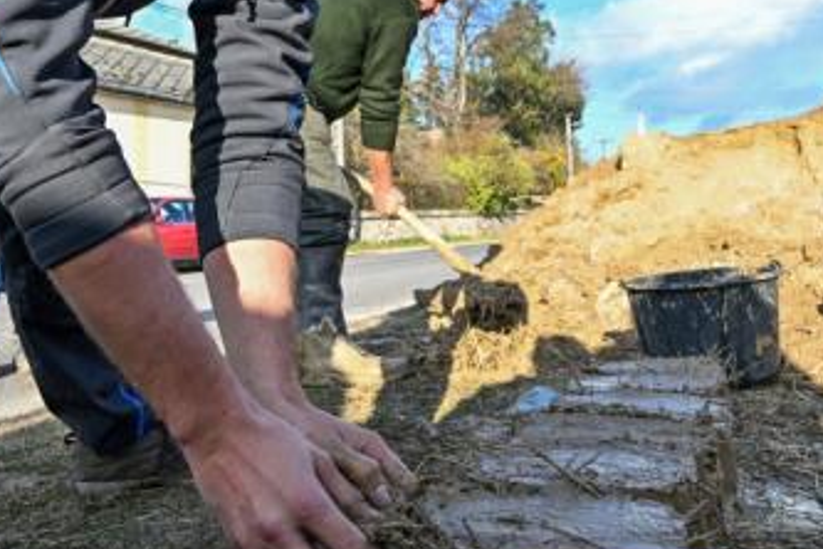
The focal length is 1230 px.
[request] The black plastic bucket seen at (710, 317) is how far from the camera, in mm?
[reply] roughly 2785 millimetres
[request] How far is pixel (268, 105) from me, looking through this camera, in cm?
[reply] roughly 161.2 centimetres
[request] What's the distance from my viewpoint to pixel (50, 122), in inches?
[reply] roughly 44.0 inches
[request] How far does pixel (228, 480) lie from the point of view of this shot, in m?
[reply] roughly 1.103 metres
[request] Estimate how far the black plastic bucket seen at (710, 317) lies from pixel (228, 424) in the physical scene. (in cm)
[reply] roughly 191.5 centimetres
